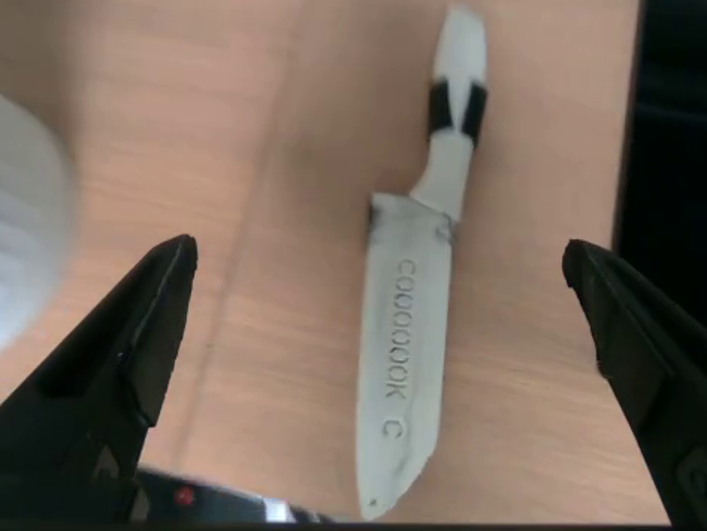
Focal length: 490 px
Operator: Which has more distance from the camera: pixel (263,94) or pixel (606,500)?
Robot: The more distant is pixel (263,94).
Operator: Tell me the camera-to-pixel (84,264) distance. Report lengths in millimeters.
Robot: Close to 288 mm.
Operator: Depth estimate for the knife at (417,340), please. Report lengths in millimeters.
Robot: 261 mm or so.
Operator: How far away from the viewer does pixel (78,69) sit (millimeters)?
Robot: It's 318 mm away.
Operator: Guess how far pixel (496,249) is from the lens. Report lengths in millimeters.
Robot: About 283 mm from the camera.
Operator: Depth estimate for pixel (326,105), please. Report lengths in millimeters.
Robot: 307 mm from the camera.
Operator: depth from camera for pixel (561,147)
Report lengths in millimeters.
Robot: The camera is 294 mm from pixel (561,147).
